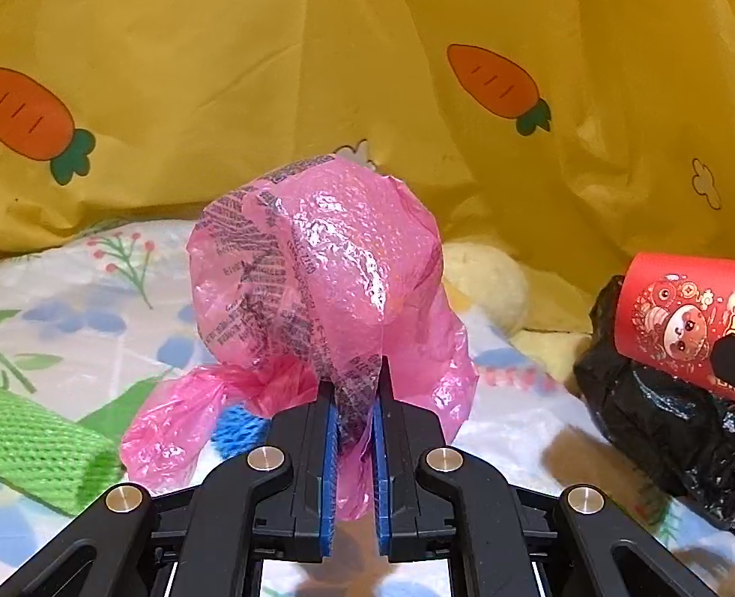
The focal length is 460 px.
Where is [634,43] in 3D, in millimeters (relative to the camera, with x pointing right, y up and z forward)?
(310, 282, 395)

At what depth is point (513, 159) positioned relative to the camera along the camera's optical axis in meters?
0.586

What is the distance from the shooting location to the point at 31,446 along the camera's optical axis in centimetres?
18.8

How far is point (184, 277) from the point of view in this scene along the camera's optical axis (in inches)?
16.31

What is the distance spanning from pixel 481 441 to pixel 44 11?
54.1 cm

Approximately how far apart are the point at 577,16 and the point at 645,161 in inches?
7.96

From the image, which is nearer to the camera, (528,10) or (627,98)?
(528,10)

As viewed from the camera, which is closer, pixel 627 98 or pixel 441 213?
pixel 627 98

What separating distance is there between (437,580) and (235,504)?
0.608ft

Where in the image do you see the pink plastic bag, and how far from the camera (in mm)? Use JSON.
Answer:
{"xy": [316, 292], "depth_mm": 93}

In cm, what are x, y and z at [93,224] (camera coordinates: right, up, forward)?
(-29.7, 7.5, 42.6)

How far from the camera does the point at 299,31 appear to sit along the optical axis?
340 mm

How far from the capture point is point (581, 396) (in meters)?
0.337

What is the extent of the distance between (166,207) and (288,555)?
0.444 meters

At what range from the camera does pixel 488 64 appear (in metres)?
0.495

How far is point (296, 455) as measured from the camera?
85mm

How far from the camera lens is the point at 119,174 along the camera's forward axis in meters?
0.403

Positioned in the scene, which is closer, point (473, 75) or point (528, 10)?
point (528, 10)
